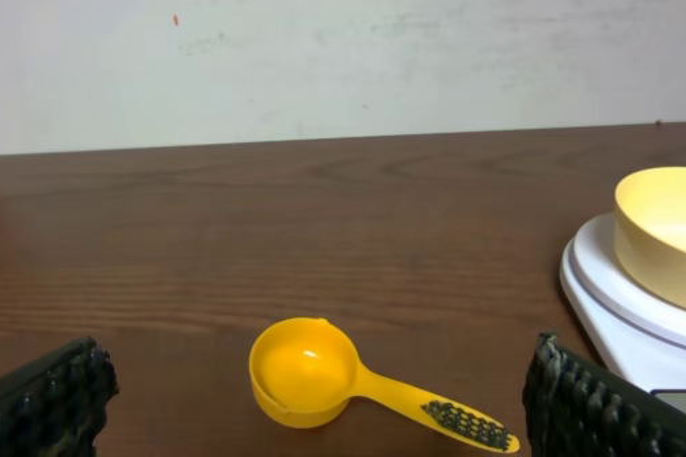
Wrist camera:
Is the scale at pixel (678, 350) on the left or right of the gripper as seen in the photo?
Right.
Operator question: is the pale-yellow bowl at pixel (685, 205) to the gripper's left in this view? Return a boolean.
False
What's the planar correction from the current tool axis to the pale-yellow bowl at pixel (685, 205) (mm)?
Right 254 mm, then down 57 mm.
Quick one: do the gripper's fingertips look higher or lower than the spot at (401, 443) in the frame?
Higher.
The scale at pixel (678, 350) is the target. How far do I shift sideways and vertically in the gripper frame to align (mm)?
Right 208 mm, then down 111 mm.
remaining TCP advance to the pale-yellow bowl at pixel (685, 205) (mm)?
Approx. 205 mm.
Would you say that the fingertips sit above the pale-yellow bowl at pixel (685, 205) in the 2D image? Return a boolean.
False.
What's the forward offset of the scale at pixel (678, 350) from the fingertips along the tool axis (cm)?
Approx. 12.1 cm.
